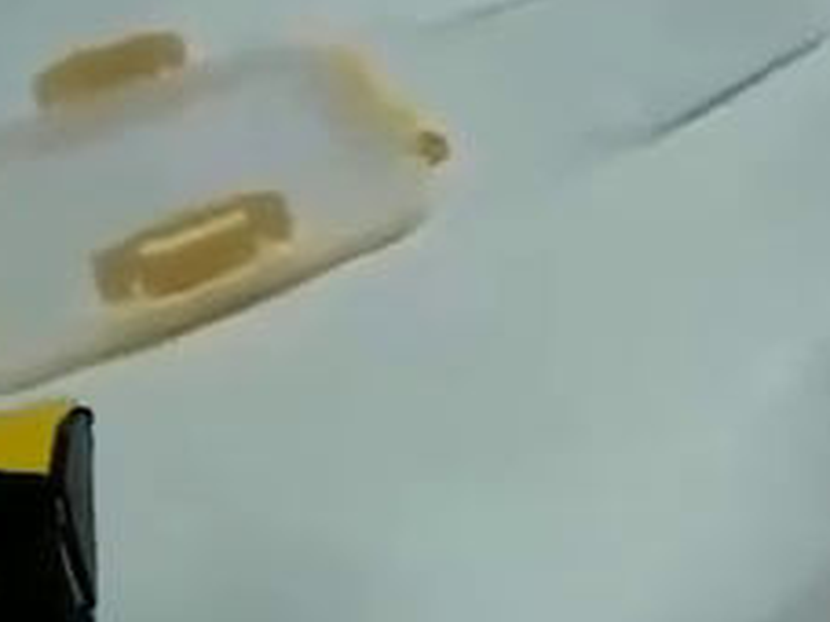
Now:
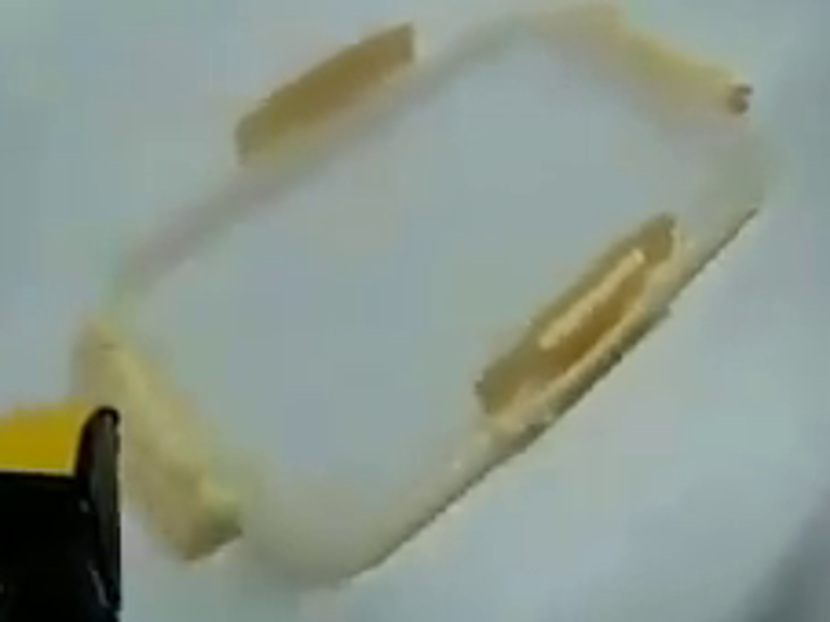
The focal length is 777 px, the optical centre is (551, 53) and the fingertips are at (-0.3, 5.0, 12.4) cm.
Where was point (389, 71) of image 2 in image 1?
[163, 68]
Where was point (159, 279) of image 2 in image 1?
out of view
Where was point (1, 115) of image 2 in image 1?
out of view
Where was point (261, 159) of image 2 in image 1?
[56, 110]
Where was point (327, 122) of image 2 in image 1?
[107, 95]
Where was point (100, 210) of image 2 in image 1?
out of view
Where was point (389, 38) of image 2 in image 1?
[158, 41]
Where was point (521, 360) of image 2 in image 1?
[124, 260]
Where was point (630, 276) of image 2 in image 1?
[233, 232]
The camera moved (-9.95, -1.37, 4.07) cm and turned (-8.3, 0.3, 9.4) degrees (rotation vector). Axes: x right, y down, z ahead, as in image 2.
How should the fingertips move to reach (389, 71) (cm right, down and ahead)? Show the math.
Same point in image 1: (163, 68)
Lens distortion: too large to triangulate
Depth: about 22.5 cm
Right of the camera = (x - centre x) * depth / focal length = (389 - 551) * 22.5 / 777 = -4.7 cm
Down from the camera = (y - centre y) * depth / focal length = (71 - 53) * 22.5 / 777 = 0.5 cm
Offset = (right, down, depth) - fingertips = (-4.7, 0.5, 22.5) - (-0.3, 5.0, 12.4) = (-4.4, -4.5, 10.1) cm
Between the fingers? no
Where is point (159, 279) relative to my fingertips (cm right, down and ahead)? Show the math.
Same point in image 1: out of view, so can't triangulate
Depth: about 18.8 cm
Right of the camera: about -10.8 cm
Down from the camera: about 6.2 cm
Offset = (right, down, depth) - fingertips = (-10.8, 6.2, 18.8) - (-0.3, 5.0, 12.4) = (-10.5, 1.2, 6.4) cm
Between the fingers? no
